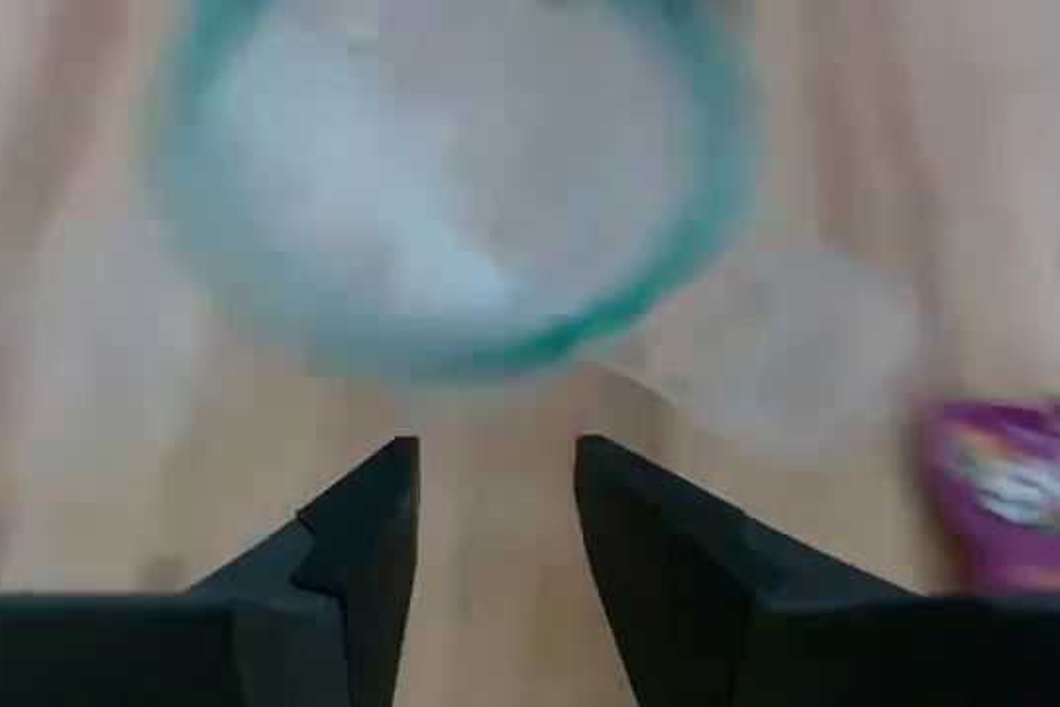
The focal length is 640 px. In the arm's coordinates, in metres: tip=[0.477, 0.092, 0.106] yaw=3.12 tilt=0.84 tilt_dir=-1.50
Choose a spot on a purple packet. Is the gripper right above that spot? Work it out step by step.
Purple packet: pixel (998, 444)
Where the gripper would land: (512, 563)
Offset right in the picture ≈ 0.142 m
Offset up in the picture ≈ 0.030 m
Picture right, in the arm's axes = (cos(yaw), sin(yaw)) = (cos(3.12), sin(3.12)) = (-1.000, 0.022)
Picture up, in the arm's axes = (-sin(yaw), cos(yaw)) = (-0.022, -1.000)
Move = offset right · picture right + offset up · picture up = 0.142 · (-1.000, 0.022) + 0.030 · (-0.022, -1.000) = (-0.143, -0.027) m
Target = tip + move = (0.477, 0.092) + (-0.143, -0.027) = (0.334, 0.065) m
Length of the move = √((-0.143)² + (-0.027)²) = 0.146 m
Lined up (within 0.02 m)? 0.146 ≥ 0.02, so no
